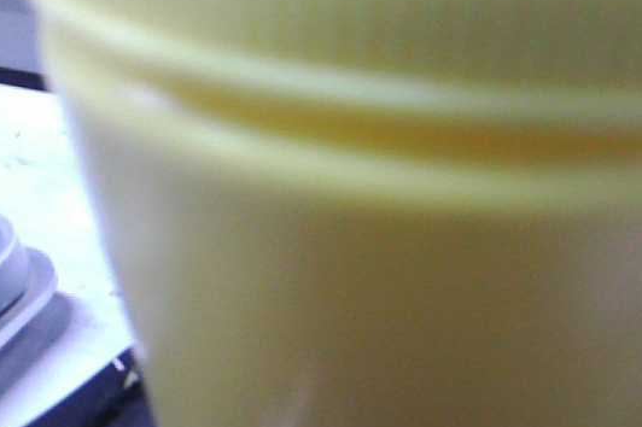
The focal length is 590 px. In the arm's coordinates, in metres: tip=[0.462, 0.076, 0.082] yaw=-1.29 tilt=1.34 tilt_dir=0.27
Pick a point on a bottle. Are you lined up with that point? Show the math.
Bottle: pixel (409, 306)
Going straight down, the gripper lands at: (348, 381)
Gap right in the image ≈ 0.007 m
Gap up in the image ≈ -0.015 m (as if seen from straight overhead; perspective puts the point's pixel above the landing spot)
Image right, in the arm's axes = (cos(yaw), sin(yaw)) = (cos(-1.29), sin(-1.29)) = (0.277, -0.961)
Image up, in the arm's axes = (-sin(yaw), cos(yaw)) = (0.961, 0.277)
Move = gap right × image right + gap up × image up = 0.007 × (0.277, -0.961) + (-0.015) × (0.961, 0.277) = (-0.012, -0.011) m
Goal = tip + move = (0.462, 0.076) + (-0.012, -0.011) = (0.450, 0.065) m
Length of the move = √((-0.012)² + (-0.011)²) = 0.016 m
Lined up (within 0.02 m)? 0.016 < 0.02, so yes
